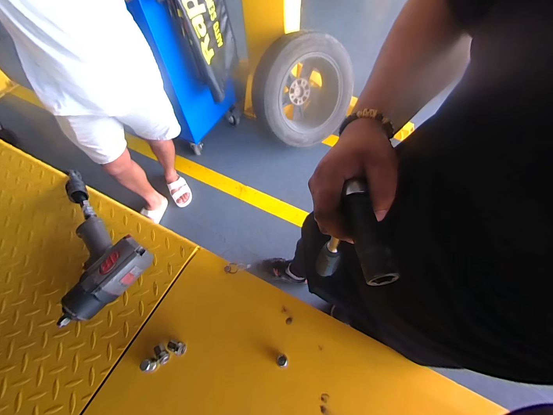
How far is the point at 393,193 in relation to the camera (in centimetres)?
22.7

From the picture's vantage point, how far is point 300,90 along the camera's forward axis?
5.220 feet

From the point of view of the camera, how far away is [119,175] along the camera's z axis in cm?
112.7

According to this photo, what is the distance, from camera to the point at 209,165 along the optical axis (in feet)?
5.534

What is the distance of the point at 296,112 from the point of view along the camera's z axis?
1.707m

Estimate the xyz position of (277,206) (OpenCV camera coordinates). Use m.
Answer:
(0.008, -0.007, 1.558)

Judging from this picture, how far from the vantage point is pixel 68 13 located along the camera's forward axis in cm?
69.4

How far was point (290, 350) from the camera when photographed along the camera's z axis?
0.459 meters

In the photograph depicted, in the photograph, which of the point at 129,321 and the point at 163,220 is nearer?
the point at 129,321

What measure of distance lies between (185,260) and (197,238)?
93.4cm

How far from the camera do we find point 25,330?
486 millimetres

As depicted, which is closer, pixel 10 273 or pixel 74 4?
pixel 10 273

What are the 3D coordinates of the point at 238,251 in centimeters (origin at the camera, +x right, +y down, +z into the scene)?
(-21.2, 24.5, 143.9)

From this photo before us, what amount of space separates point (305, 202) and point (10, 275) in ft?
4.143

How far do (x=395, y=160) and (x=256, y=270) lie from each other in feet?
3.500

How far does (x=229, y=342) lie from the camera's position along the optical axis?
49.9 centimetres

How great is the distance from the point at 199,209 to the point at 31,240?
0.999 m

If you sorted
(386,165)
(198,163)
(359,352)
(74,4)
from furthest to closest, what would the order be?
(198,163)
(74,4)
(359,352)
(386,165)

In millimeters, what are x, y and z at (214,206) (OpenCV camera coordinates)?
(-388, -4, 1618)

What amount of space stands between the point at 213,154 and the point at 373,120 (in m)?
1.570

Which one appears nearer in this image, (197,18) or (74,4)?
(74,4)

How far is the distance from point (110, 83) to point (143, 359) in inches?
33.52

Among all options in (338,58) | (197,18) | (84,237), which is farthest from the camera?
(338,58)
